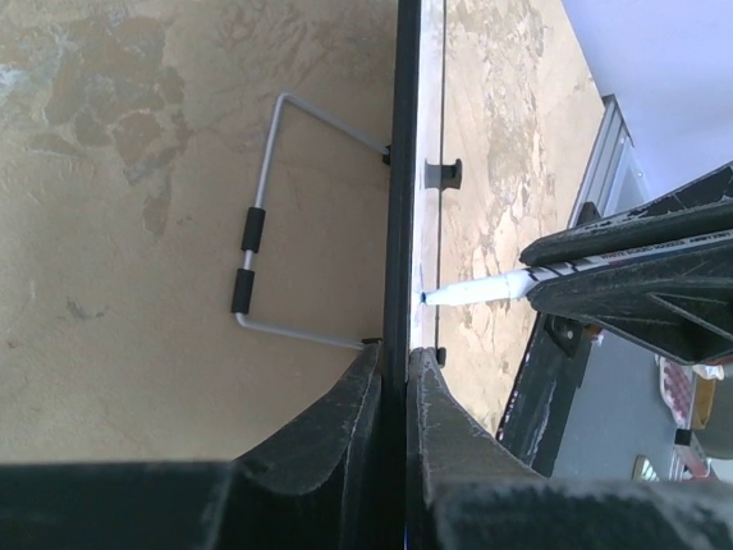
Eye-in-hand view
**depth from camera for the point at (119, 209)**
11.4 inches

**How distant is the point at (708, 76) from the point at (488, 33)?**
14.0 inches

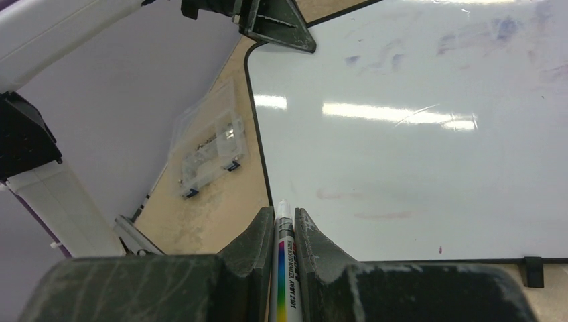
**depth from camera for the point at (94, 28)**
12.4 inches

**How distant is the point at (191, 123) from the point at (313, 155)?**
19.0 inches

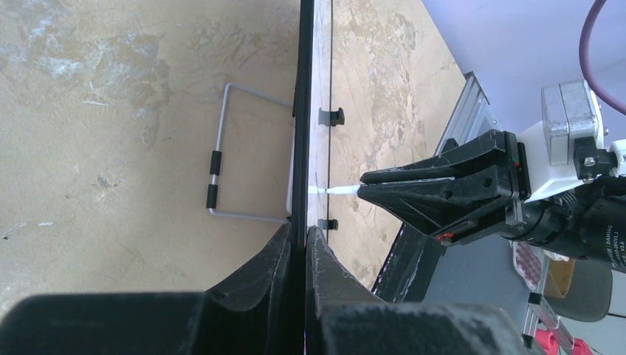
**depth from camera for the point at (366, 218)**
19.4 inches

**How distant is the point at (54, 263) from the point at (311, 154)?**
10.7 inches

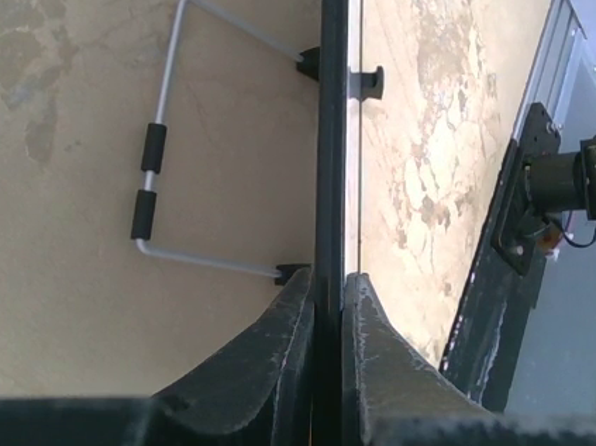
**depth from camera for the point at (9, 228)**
11.6 inches

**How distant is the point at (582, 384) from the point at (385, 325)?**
29.0 inches

